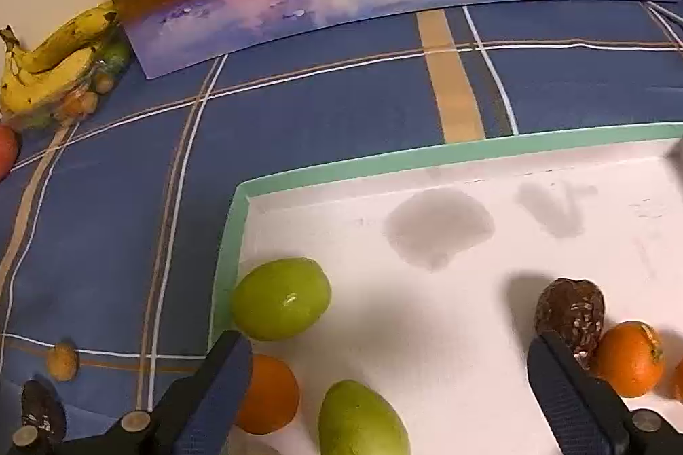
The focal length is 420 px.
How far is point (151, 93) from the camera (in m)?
0.36
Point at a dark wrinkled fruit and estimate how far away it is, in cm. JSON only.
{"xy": [569, 316], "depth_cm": 16.6}
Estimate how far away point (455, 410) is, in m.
0.18
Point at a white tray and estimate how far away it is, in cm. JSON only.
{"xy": [457, 153], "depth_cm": 22.8}
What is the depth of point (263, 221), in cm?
25.0
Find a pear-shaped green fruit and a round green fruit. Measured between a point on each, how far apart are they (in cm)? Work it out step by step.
Pear-shaped green fruit: at (363, 438), depth ≈ 14.9 cm
Round green fruit: at (280, 299), depth ≈ 18.9 cm
Offset in the image plane ≈ 6.4 cm
Depth offset = 18.9 − 14.9 = 4.0 cm
Distance = √(offset in the image plane² + depth offset²) = √(6.4² + 4.0²) = 7.5 cm
